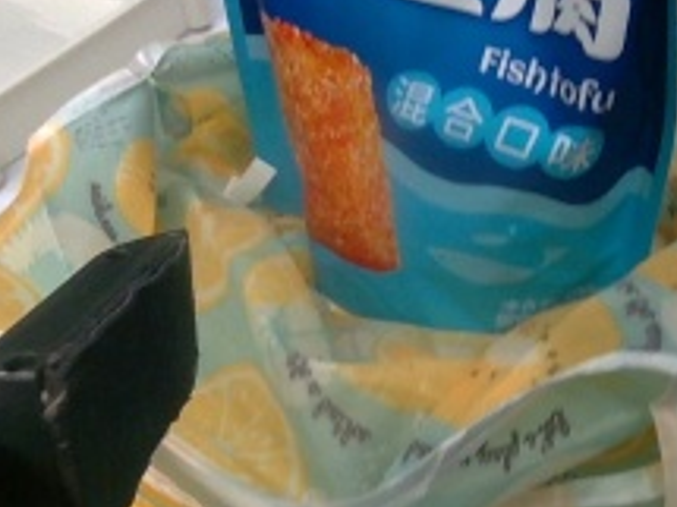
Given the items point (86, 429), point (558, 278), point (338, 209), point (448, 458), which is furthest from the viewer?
point (338, 209)

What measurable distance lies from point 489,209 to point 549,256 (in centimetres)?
2.6

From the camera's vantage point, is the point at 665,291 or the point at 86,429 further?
the point at 665,291

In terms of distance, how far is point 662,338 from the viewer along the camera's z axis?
13.7 cm

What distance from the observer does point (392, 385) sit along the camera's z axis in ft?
0.501

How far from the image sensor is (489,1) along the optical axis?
0.164 meters

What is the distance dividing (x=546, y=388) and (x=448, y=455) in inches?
0.92

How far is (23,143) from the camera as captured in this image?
0.340m

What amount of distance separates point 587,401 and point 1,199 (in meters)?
0.281

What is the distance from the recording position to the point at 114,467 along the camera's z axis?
0.075 meters

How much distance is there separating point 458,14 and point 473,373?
0.289ft

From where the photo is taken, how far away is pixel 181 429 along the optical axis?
0.619 ft

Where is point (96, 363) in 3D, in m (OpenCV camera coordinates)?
(-0.024, 0.011, 0.069)

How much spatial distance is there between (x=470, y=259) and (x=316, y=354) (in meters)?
0.062

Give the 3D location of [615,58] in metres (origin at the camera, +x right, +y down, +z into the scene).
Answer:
(0.060, -0.042, 0.143)

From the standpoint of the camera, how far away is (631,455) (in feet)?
0.511

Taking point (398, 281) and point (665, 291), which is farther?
point (398, 281)

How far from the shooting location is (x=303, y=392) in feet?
0.504

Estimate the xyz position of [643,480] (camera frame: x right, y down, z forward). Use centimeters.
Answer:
(7.2, 5.4, 15.7)

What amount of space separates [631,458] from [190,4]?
353mm

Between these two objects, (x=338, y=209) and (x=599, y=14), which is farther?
(x=338, y=209)

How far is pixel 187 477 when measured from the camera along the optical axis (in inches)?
6.38

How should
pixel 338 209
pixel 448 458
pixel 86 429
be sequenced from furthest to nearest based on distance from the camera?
pixel 338 209 → pixel 448 458 → pixel 86 429
